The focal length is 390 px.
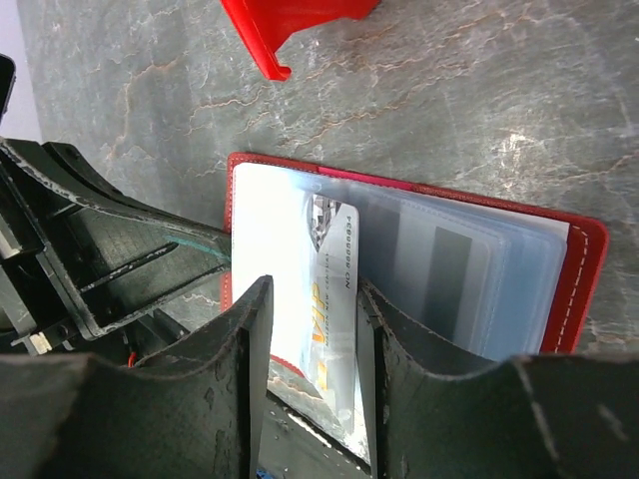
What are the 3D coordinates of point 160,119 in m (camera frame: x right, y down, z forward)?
(-0.103, -0.079, 0.253)

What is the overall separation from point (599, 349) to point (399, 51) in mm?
108

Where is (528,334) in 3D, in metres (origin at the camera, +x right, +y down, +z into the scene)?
(0.059, 0.026, 0.109)

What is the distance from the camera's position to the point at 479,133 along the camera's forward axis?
0.12m

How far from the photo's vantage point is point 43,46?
0.40m

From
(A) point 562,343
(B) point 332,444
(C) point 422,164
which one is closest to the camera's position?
(A) point 562,343

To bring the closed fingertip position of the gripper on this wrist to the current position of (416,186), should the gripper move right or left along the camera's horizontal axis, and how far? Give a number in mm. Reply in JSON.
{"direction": "right", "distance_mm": 36}

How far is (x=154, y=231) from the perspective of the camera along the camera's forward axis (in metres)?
0.19

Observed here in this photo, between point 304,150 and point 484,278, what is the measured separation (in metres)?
0.09

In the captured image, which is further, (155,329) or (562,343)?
(155,329)

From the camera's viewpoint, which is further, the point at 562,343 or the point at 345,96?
the point at 345,96

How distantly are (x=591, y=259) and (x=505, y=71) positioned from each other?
0.186 feet

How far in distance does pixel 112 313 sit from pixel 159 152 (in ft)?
0.39

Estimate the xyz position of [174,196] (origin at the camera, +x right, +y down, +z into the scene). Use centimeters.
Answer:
(-9.6, -3.0, 26.2)

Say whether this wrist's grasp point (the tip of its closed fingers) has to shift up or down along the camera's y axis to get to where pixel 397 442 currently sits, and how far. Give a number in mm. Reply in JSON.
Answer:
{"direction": "down", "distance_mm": 19}

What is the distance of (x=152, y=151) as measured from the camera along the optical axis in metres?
0.27

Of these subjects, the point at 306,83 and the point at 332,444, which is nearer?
the point at 306,83

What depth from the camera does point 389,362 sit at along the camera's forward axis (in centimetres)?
7.6

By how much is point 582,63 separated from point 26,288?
8.79 inches

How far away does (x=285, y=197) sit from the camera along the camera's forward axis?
0.553 ft

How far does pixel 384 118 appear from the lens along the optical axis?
0.14 m

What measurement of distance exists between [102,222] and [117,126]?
0.15m

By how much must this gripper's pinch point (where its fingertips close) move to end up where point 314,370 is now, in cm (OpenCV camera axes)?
(0.1, 3.7, 1.5)

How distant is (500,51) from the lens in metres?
0.11

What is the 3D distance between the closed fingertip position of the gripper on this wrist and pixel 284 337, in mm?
45

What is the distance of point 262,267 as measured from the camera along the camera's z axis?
183 mm

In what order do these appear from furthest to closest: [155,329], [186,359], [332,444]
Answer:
[155,329] > [332,444] > [186,359]
